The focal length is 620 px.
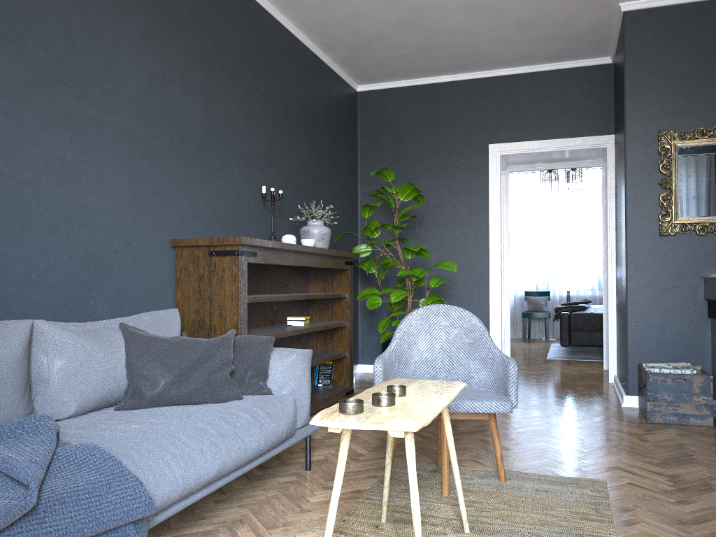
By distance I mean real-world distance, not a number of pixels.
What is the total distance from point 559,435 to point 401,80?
159 inches

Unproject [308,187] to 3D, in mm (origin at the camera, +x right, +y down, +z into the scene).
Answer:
(-426, -778, 5281)

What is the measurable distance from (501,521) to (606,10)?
4042 millimetres

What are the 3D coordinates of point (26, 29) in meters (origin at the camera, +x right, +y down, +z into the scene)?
(-1.37, -1.02, 2.56)

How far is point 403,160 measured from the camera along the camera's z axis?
6361 millimetres

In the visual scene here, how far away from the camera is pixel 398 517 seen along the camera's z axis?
242 centimetres

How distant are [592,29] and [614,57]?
602 millimetres

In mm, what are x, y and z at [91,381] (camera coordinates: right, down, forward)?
(-1008, 390, 2349)

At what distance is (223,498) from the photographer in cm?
264

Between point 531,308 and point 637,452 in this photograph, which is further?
point 531,308

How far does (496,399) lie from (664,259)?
8.36 feet

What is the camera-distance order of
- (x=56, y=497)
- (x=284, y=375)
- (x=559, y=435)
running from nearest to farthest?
1. (x=56, y=497)
2. (x=284, y=375)
3. (x=559, y=435)

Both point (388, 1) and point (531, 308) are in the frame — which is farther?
point (531, 308)

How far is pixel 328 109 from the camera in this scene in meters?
5.74

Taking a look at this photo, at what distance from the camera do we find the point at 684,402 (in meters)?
3.96

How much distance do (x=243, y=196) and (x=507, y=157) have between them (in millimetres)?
3299

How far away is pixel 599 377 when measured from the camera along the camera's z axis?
604cm

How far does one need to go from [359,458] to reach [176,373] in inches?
47.5

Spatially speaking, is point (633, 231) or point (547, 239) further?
point (547, 239)

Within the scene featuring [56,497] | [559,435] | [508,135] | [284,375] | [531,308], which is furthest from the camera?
[531,308]

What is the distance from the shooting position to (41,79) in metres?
2.63

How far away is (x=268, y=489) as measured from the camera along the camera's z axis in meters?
2.77

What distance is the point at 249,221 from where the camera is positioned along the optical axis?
431 centimetres
